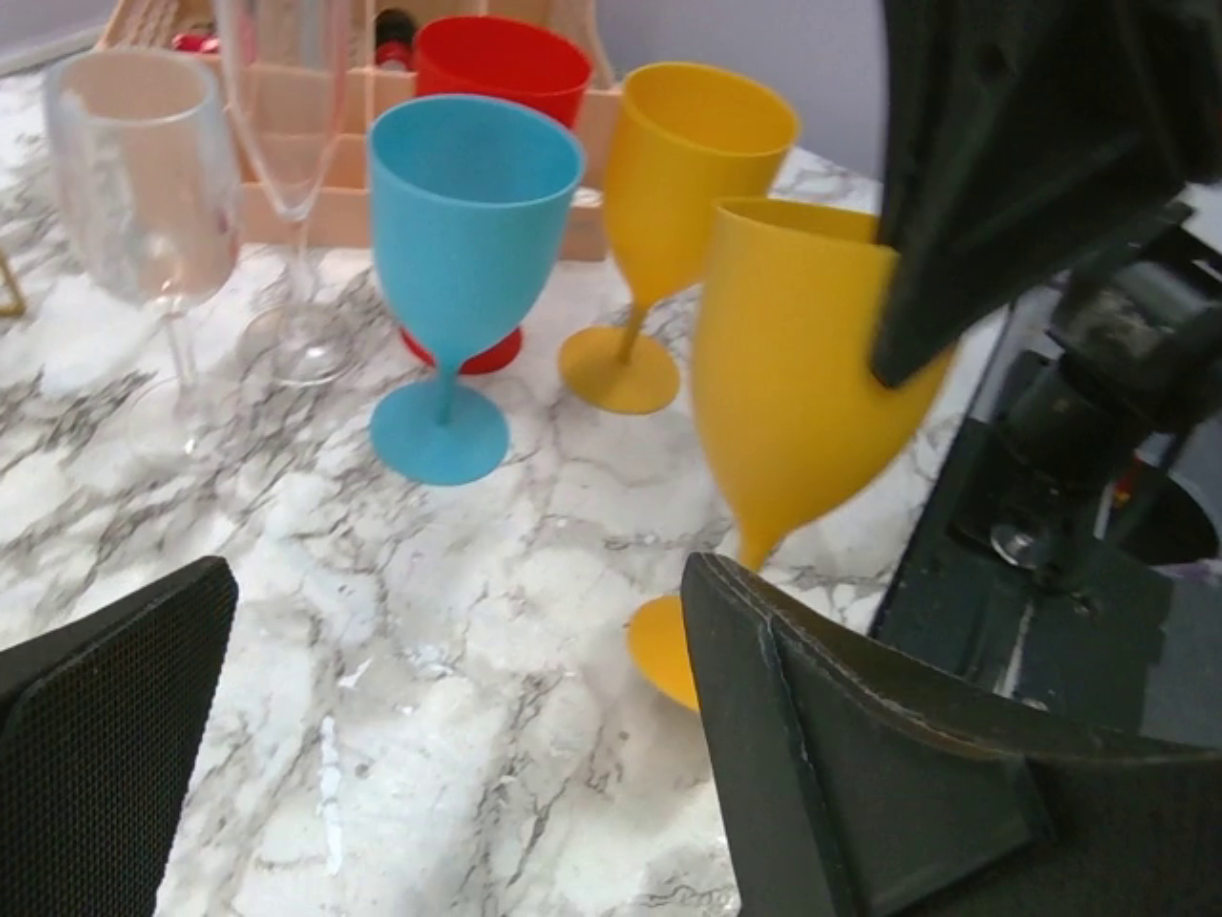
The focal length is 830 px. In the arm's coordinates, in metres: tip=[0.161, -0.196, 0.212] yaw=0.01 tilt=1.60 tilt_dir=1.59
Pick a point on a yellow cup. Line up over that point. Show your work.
Yellow cup: at (806, 428)
Where the gripper would land: (403, 887)
Gap right in the picture ≈ 0.106 m
Gap up in the picture ≈ 0.086 m
Picture right, in the arm's axes = (cos(yaw), sin(yaw)) = (cos(0.01), sin(0.01)) = (1.000, 0.010)
Picture up, in the arm's axes = (-sin(yaw), cos(yaw)) = (-0.010, 1.000)
Move = gap right × picture right + gap up × picture up = 0.106 × (1.000, 0.010) + 0.086 × (-0.010, 1.000) = (0.105, 0.087) m
Target = tip + move = (0.161, -0.196) + (0.105, 0.087) = (0.266, -0.109) m
Distance to move = √(0.105² + 0.087²) = 0.136 m
Lined up already (within 0.02 m)? 0.136 ≥ 0.02, so no
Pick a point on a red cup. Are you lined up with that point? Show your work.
Red cup: at (485, 56)
Where the gripper would land: (403, 887)
Gap right in the picture ≈ 0.010 m
Gap up in the picture ≈ 0.338 m
Picture right, in the arm's axes = (cos(yaw), sin(yaw)) = (cos(0.01), sin(0.01)) = (1.000, 0.010)
Picture up, in the arm's axes = (-sin(yaw), cos(yaw)) = (-0.010, 1.000)
Move = gap right × picture right + gap up × picture up = 0.010 × (1.000, 0.010) + 0.338 × (-0.010, 1.000) = (0.007, 0.338) m
Target = tip + move = (0.161, -0.196) + (0.007, 0.338) = (0.168, 0.142) m
Distance to move = √(0.007² + 0.338²) = 0.338 m
Lined up (within 0.02 m)? 0.338 ≥ 0.02, so no
